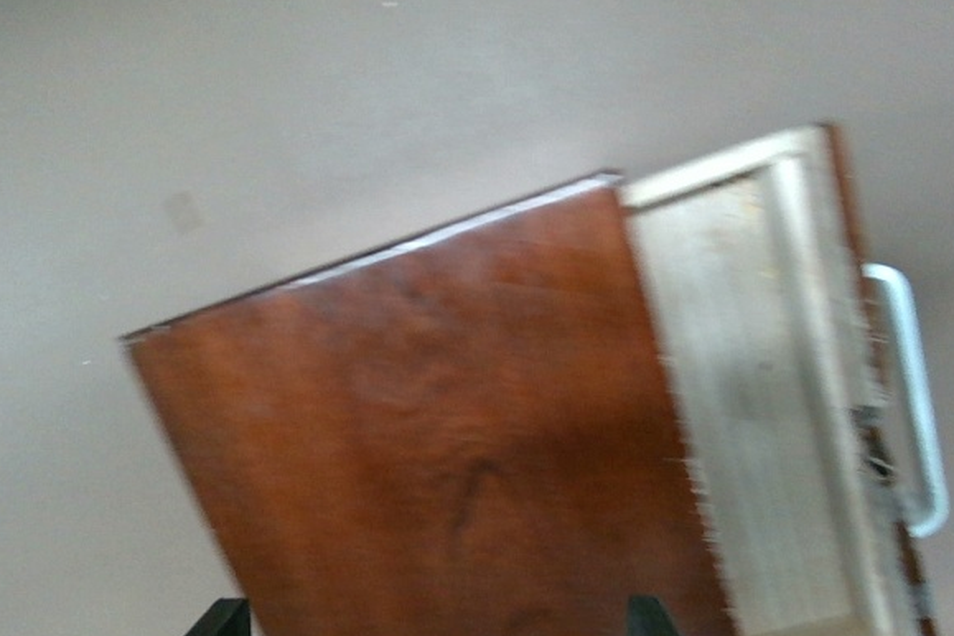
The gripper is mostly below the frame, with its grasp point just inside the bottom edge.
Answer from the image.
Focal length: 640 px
How far away from the fingertips is the handle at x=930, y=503?
338 mm
